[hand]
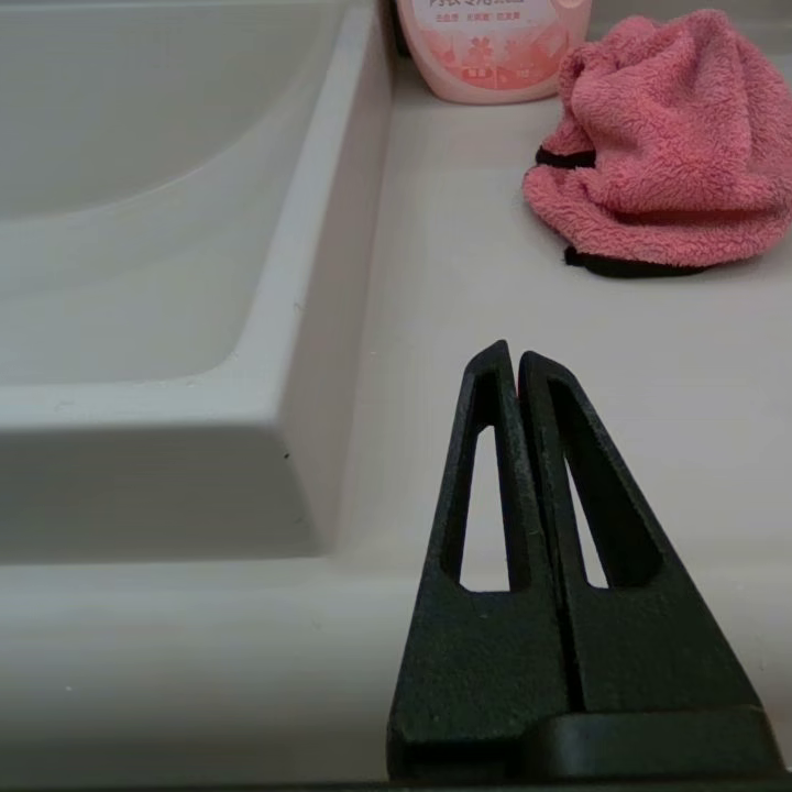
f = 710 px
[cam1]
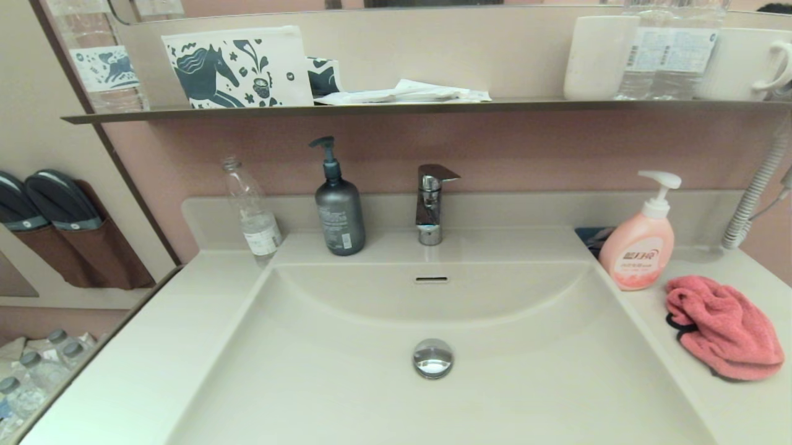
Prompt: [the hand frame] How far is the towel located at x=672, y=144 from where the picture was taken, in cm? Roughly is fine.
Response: 28

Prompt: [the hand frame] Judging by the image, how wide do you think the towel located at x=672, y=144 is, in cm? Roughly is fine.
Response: 12

